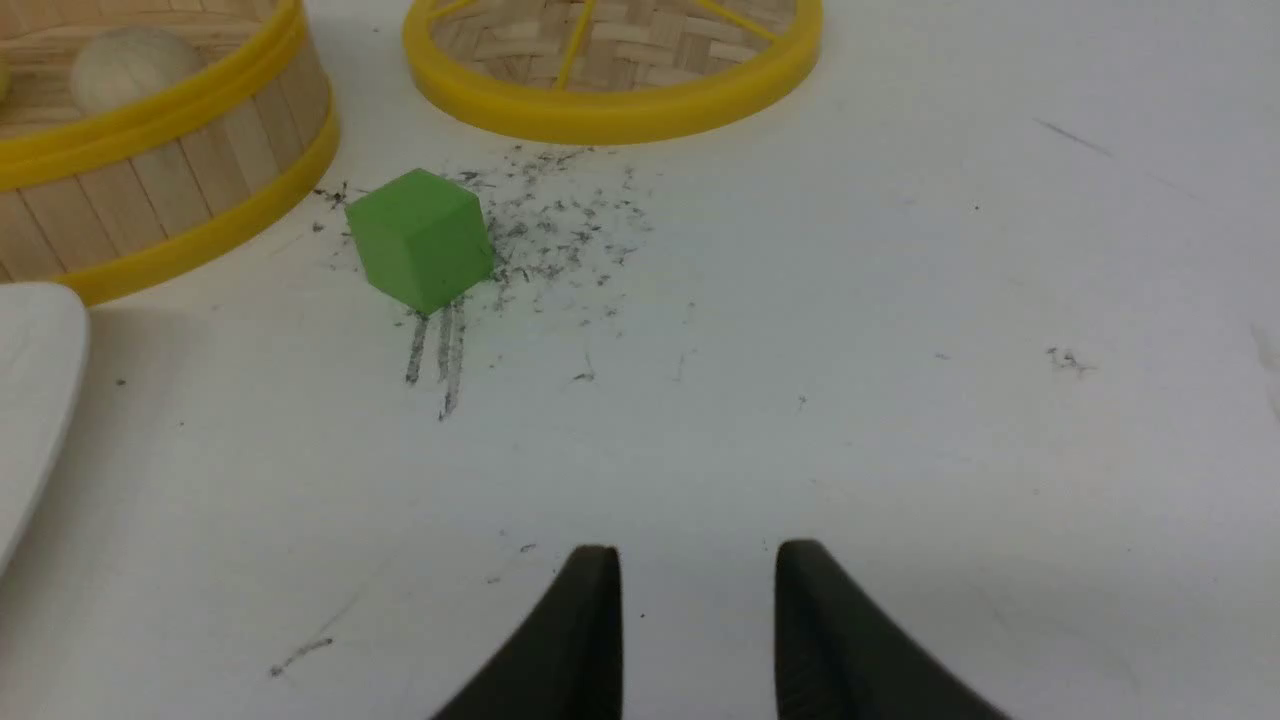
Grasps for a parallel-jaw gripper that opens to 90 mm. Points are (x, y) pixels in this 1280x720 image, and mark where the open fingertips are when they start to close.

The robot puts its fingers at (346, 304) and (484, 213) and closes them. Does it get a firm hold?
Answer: Yes

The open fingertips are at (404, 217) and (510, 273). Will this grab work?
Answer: Yes

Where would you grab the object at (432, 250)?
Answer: [[351, 305], [493, 219]]

